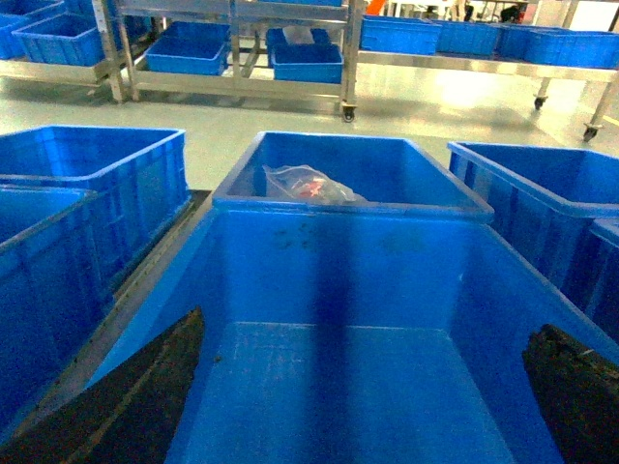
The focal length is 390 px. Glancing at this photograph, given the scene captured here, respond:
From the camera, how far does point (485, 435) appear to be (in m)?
0.38

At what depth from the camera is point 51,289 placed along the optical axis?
0.40 metres

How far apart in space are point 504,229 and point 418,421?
1.271ft

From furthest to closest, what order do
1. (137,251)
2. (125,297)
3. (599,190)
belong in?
(599,190) → (137,251) → (125,297)

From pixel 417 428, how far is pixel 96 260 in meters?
0.42

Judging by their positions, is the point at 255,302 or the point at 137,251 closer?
the point at 255,302

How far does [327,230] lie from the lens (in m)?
0.45

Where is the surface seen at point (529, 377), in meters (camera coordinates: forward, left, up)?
(0.102, -0.056, -0.036)

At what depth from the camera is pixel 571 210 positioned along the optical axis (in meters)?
0.48

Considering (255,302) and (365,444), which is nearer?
(365,444)

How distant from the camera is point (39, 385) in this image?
1.271 ft

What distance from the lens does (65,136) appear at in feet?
2.90

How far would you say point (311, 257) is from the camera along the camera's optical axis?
18.40 inches

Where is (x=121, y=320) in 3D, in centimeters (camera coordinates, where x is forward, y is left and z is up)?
(49.3, 24.7, -10.1)

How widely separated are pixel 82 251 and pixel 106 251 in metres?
0.08

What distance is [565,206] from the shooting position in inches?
19.19

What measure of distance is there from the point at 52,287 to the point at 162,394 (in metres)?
0.40

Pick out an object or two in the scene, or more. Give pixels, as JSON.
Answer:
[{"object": "clear plastic bag", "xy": [309, 185]}]
